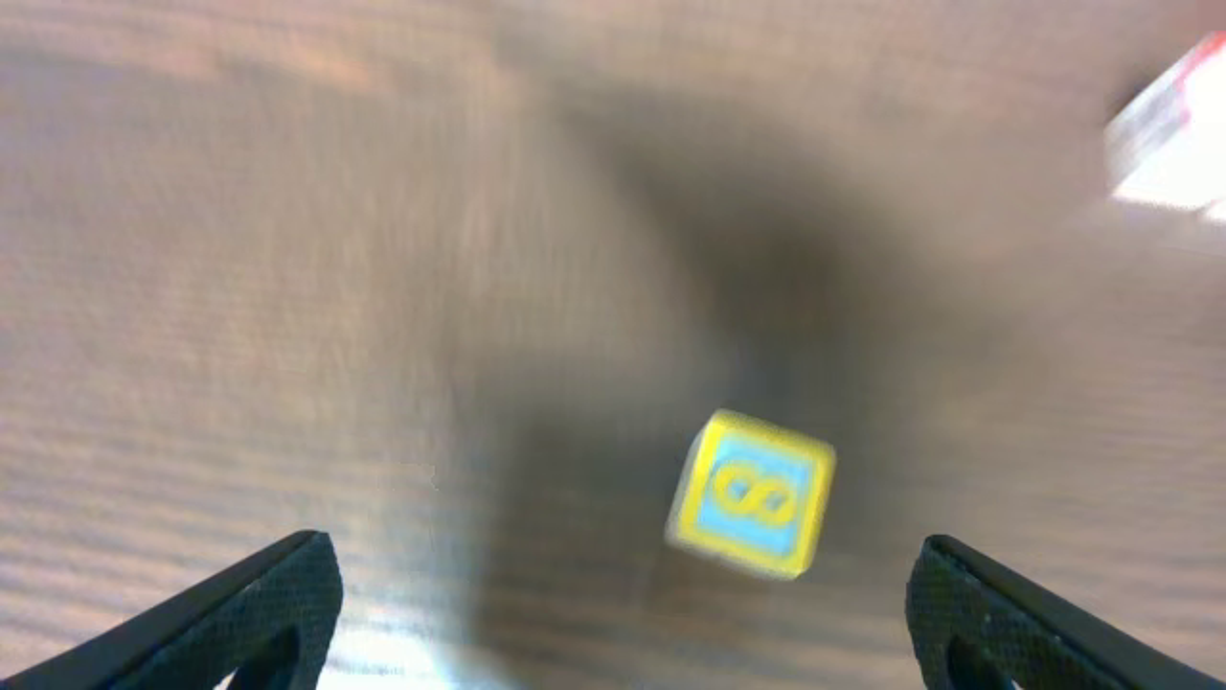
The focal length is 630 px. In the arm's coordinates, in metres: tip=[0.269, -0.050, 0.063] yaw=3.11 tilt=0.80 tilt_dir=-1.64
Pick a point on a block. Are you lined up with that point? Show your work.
Block: pixel (759, 468)
Going straight down, the gripper lands at: (601, 567)
Offset right in the picture ≈ 0.036 m
Offset up in the picture ≈ 0.023 m
Picture right, in the arm's axes = (cos(yaw), sin(yaw)) = (cos(3.11), sin(3.11)) = (-1.000, 0.032)
Picture up, in the arm's axes = (-sin(yaw), cos(yaw)) = (-0.032, -1.000)
Move = offset right × picture right + offset up × picture up = 0.036 × (-1.000, 0.032) + 0.023 × (-0.032, -1.000) = (-0.037, -0.022) m
Target = tip + move = (0.269, -0.050) + (-0.037, -0.022) = (0.232, -0.072) m
Distance to move = √((-0.037)² + (-0.022)²) = 0.043 m
Lined up (within 0.02 m)? 0.043 ≥ 0.02, so no
